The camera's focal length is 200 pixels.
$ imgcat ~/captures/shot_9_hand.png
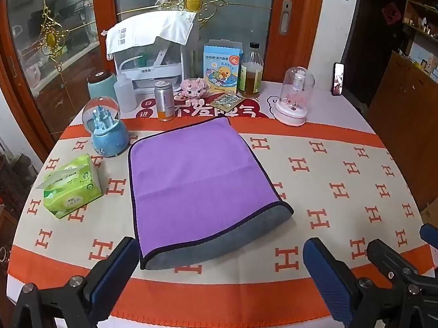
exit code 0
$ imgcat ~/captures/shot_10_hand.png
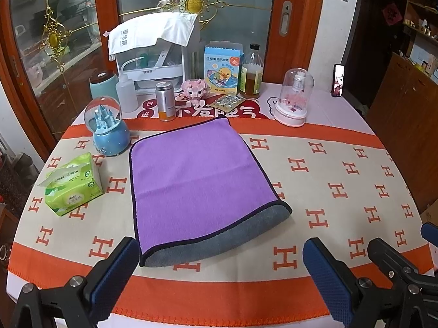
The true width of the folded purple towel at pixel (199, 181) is 0.294 m.
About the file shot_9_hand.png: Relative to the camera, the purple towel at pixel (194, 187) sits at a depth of 0.411 m.
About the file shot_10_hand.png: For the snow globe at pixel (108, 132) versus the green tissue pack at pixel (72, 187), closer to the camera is the green tissue pack.
